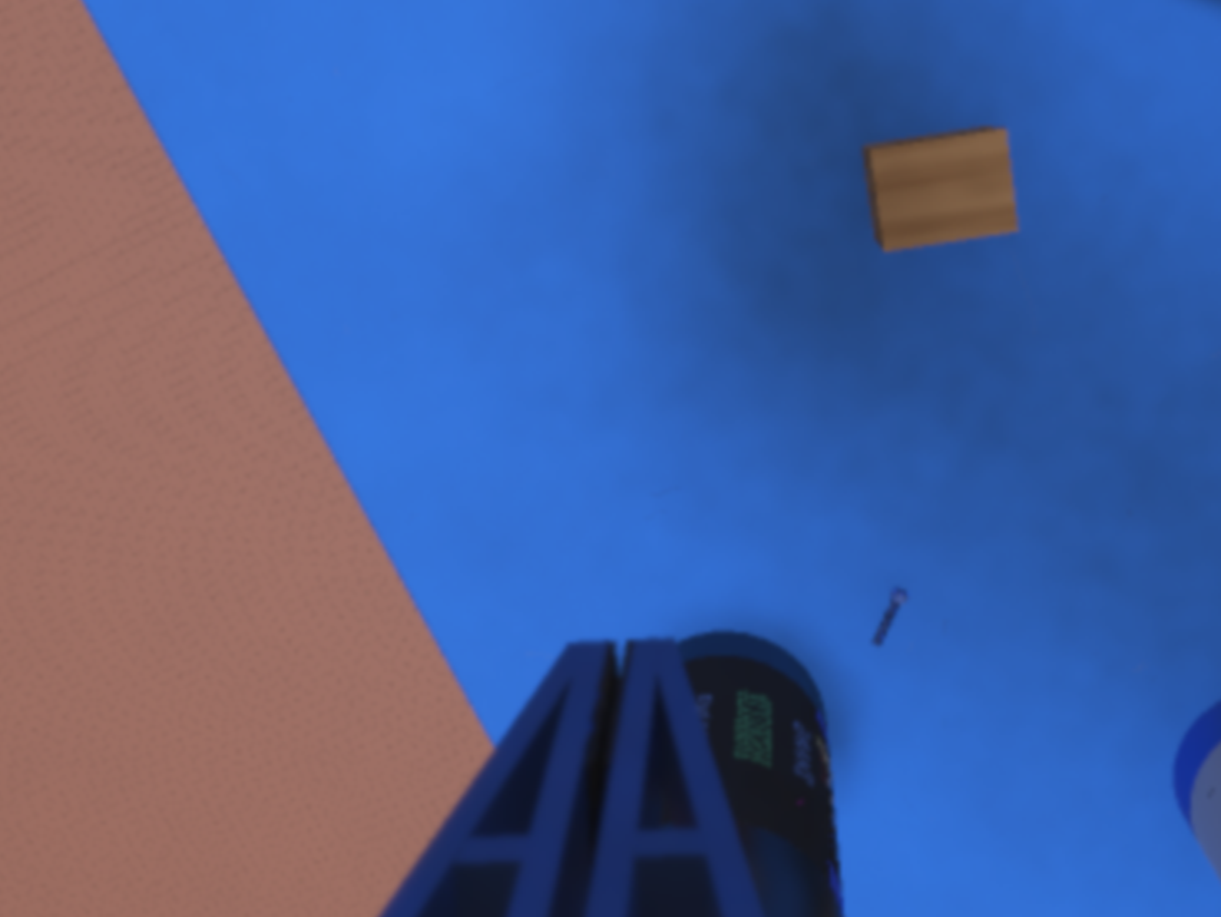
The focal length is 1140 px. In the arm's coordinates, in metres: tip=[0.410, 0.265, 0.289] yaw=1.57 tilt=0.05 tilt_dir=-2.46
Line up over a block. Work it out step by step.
Block: pixel (941, 187)
Spot straight below the gripper: (722, 290)
Offset right in the image ≈ 0.057 m
Offset up in the image ≈ 0.029 m
Image right, in the arm's axes = (cos(yaw), sin(yaw)) = (cos(1.57), sin(1.57)) = (0.001, 1.000)
Image up, in the arm's axes = (-sin(yaw), cos(yaw)) = (-1.000, 0.001)
Move = offset right × image right + offset up × image up = 0.057 × (0.001, 1.000) + 0.029 × (-1.000, 0.001) = (-0.029, 0.057) m
New position = tip + move = (0.410, 0.265) + (-0.029, 0.057) = (0.381, 0.322) m
Length of the move = √((-0.029)² + 0.057²) = 0.064 m
Lined up before the move (within 0.02 m)? 0.064 ≥ 0.02, so no
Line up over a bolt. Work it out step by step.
Bolt: pixel (891, 610)
Spot straight below the gripper: (722, 290)
Offset right in the image ≈ 0.045 m
Offset up in the image ≈ -0.096 m
Image right, in the arm's axes = (cos(yaw), sin(yaw)) = (cos(1.57), sin(1.57)) = (0.001, 1.000)
Image up, in the arm's axes = (-sin(yaw), cos(yaw)) = (-1.000, 0.001)
Move = offset right × image right + offset up × image up = 0.045 × (0.001, 1.000) + (-0.096) × (-1.000, 0.001) = (0.096, 0.045) m
New position = tip + move = (0.410, 0.265) + (0.096, 0.045) = (0.506, 0.310) m
Length of the move = √(0.096² + 0.045²) = 0.106 m
Lined up before the move (within 0.02 m)? 0.106 ≥ 0.02, so no
